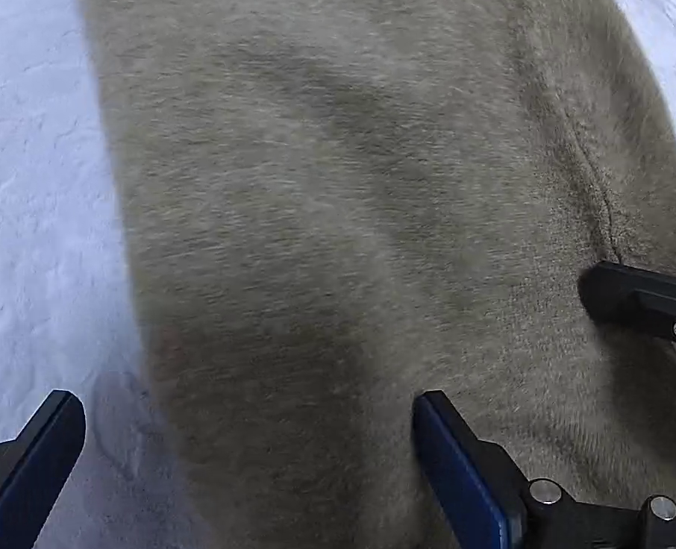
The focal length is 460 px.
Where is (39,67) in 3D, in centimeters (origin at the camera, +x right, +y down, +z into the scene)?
(-12.2, -9.0, 15.0)

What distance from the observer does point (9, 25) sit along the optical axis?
14.7 centimetres

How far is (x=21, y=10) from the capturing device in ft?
0.489

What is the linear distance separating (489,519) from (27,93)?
21.1cm

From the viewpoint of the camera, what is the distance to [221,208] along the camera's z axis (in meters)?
0.116

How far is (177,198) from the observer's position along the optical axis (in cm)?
11.5

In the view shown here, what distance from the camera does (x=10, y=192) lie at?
144 millimetres

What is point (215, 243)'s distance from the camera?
11.4 cm

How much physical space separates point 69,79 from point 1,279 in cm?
8.7

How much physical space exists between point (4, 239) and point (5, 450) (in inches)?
4.14

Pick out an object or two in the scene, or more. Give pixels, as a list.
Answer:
- olive fleece garment [354,178]

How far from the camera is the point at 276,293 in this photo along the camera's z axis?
115 mm

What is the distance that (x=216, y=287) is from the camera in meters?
0.113

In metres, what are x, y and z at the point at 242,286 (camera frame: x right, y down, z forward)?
(-0.024, 0.003, 0.113)

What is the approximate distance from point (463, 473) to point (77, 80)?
0.626 feet
